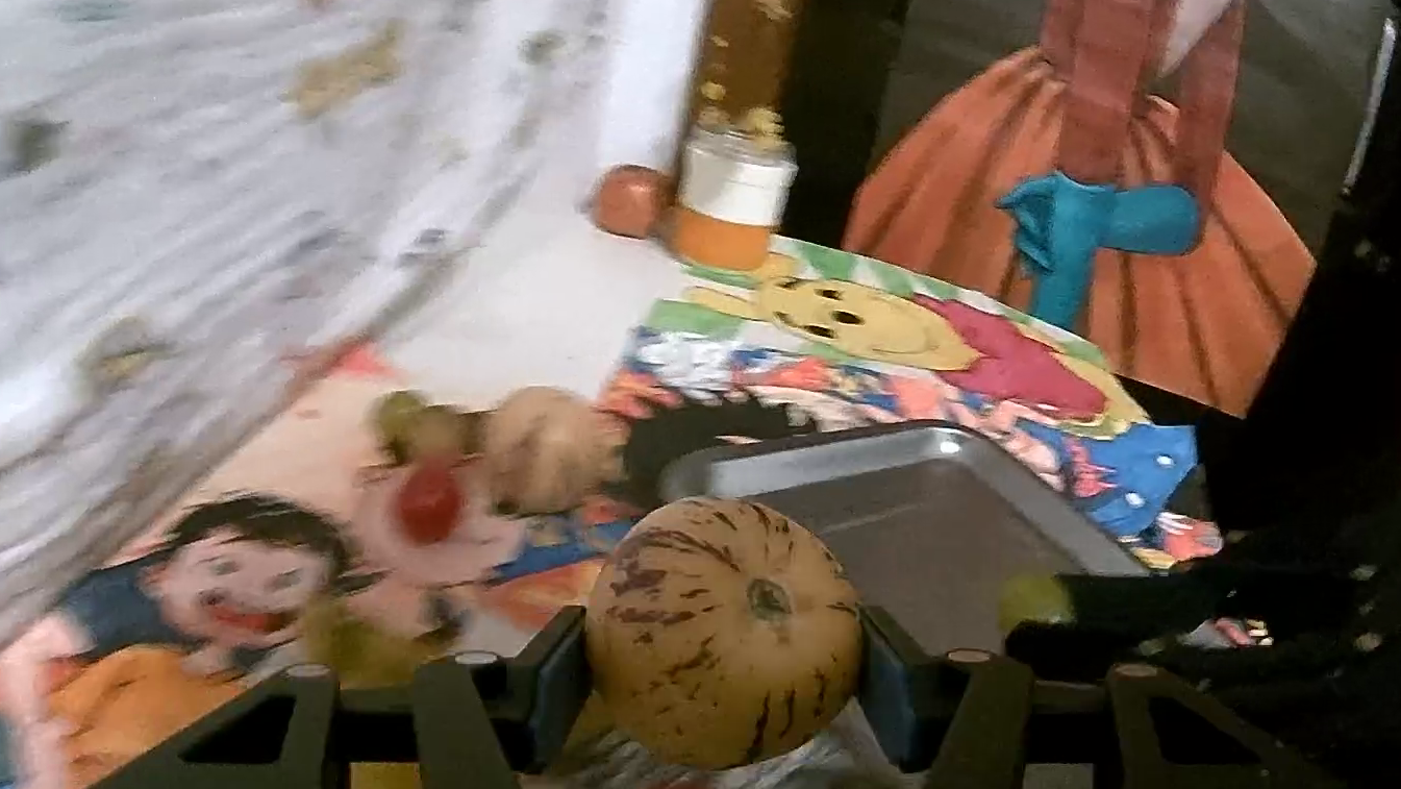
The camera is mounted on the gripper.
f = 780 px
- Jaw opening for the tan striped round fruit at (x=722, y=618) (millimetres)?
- Probably around 49 mm.
